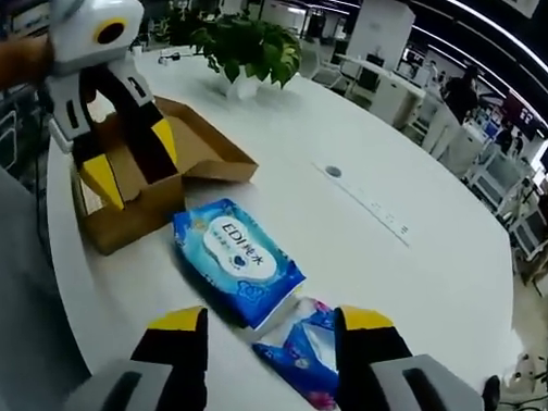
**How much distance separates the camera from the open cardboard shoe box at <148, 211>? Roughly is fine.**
29 centimeters

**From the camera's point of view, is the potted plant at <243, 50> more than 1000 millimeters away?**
No

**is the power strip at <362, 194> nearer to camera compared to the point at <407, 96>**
Yes

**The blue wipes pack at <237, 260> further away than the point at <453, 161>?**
No

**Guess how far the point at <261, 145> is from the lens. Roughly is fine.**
54 centimeters

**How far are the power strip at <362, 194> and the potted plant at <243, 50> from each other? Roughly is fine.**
52 centimeters

